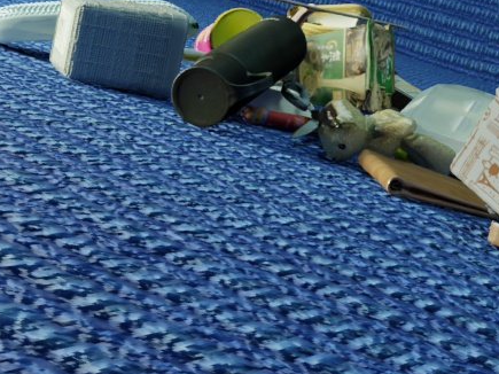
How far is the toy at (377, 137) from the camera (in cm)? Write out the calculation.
Edges: (315, 131), (453, 150)
Real size across the line of sight ≈ 13.7 cm
Size in pixels = √((453 - 315)² + (150 - 131)²) = 139 px
Focal length ≈ 1050 px
Depth = focal length · real size / size in pixels = 1050 · 13.7 / 139 = 103.5 cm
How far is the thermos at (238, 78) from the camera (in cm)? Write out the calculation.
Edges: (177, 113), (300, 26)
Real size across the line of sight ≈ 15.5 cm
Size in pixels = √((300 - 177)² + (113 - 26)²) = 151 px
Depth = focal length · real size / size in pixels = 1050 · 15.5 / 151 = 107.8 cm
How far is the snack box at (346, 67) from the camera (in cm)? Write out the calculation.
Edges: (297, 70), (394, 70)
Real size across the line of sight ≈ 12.1 cm
Size in pixels = 394 - 297 = 97 px
Depth = focal length · real size / size in pixels = 1050 · 12.1 / 97 = 131.0 cm
